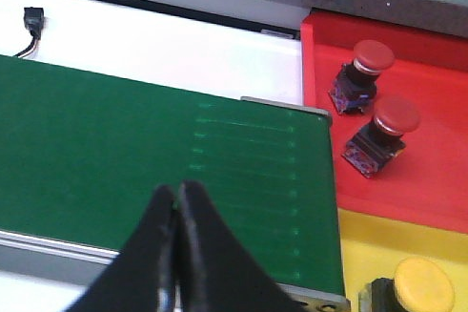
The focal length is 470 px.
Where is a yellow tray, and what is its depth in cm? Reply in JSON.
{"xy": [376, 243], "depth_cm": 39.1}
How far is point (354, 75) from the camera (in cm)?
45.4
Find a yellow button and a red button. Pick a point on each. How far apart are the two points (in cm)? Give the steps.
Yellow button: pixel (422, 286), depth ≈ 29.9 cm
Red button: pixel (372, 54), depth ≈ 43.5 cm
Gap in the image plane ≈ 15.9 cm
Depth gap = 43.5 − 29.9 = 13.6 cm
Straight-line distance = √(gap in the image plane² + depth gap²) = √(15.9² + 13.6²) = 20.9 cm
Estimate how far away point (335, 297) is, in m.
0.295
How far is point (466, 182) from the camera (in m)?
0.442
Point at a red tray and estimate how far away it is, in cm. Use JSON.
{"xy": [431, 186], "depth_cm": 43.6}
